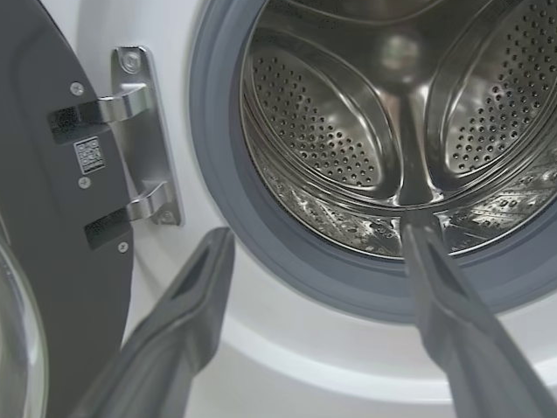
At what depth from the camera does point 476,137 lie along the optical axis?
668 mm

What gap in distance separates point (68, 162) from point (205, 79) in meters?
0.106

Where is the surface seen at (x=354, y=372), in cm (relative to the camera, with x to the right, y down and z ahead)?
(7.5, 16.3, 42.2)

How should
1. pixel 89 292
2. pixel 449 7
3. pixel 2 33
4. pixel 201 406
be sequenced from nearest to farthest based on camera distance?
pixel 2 33 → pixel 89 292 → pixel 201 406 → pixel 449 7

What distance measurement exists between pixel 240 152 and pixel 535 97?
0.517 m

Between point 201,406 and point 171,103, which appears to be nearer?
point 171,103

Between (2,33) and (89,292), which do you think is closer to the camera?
(2,33)

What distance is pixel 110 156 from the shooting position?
0.998 feet

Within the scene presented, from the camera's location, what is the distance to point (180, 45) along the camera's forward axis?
1.021ft

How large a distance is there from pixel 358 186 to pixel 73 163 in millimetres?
539

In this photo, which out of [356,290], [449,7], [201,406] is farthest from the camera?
[449,7]

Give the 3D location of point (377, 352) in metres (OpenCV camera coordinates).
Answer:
(0.095, 0.140, 0.409)

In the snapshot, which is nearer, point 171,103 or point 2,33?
point 2,33

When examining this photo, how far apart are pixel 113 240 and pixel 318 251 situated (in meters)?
0.186

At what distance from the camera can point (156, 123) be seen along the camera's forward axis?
0.338 meters

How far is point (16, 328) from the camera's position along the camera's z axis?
0.204m

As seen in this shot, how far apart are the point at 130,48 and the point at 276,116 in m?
0.410

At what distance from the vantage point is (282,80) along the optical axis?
26.86 inches

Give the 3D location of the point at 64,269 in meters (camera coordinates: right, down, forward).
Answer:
(-0.137, 0.039, 0.293)

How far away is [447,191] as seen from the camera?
28.21 inches

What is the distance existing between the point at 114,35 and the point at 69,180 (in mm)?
110

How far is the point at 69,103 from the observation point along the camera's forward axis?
274 millimetres

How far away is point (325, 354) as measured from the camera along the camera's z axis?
0.423m
